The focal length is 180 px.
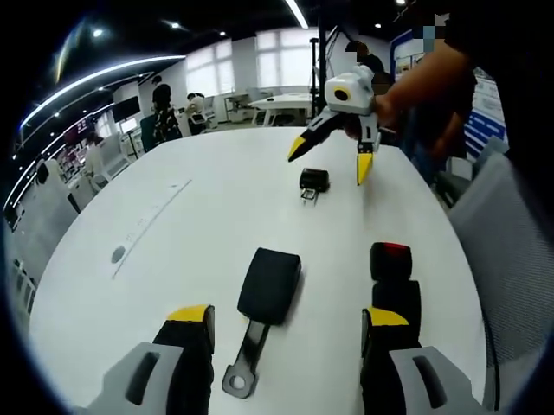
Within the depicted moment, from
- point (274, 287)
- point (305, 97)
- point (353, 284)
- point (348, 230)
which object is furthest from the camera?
point (305, 97)

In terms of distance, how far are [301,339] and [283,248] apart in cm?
11.6

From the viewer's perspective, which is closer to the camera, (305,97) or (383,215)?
(383,215)

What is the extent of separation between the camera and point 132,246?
24.4cm

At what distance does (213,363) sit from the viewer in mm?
129

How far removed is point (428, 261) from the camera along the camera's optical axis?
0.646ft

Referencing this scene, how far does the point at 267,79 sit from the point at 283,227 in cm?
414.2

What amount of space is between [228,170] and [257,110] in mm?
2144

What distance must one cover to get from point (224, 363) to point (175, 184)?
411 mm

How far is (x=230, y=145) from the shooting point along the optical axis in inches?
21.64

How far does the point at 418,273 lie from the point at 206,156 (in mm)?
595

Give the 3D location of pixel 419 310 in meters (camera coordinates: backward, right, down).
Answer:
(-0.128, 0.127, 0.085)

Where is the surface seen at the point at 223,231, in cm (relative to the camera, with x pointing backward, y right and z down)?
(-26.2, -9.4, 1.3)

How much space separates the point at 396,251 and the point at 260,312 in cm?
15.8

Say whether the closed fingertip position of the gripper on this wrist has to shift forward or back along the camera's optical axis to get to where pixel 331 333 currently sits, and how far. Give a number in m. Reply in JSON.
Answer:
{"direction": "forward", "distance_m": 0.036}

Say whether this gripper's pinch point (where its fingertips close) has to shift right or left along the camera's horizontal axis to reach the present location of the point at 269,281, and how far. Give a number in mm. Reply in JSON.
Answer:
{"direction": "left", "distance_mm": 20}

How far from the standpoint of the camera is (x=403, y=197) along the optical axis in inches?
11.91

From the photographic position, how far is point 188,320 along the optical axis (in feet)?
0.260

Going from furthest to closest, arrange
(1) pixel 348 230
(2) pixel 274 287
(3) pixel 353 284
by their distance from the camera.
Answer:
(1) pixel 348 230 > (3) pixel 353 284 > (2) pixel 274 287

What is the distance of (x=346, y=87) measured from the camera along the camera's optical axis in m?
0.207

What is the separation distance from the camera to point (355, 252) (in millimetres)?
222

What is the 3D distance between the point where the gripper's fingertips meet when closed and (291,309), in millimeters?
66

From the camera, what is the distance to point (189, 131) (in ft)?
10.064

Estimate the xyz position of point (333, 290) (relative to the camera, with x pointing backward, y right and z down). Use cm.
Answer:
(-18.7, 5.1, 7.4)

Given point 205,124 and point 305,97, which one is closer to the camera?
point 305,97

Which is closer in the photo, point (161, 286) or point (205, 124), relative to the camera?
point (161, 286)

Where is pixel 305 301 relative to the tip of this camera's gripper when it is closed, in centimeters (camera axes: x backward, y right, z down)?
(-6.5, 1.5, 2.4)
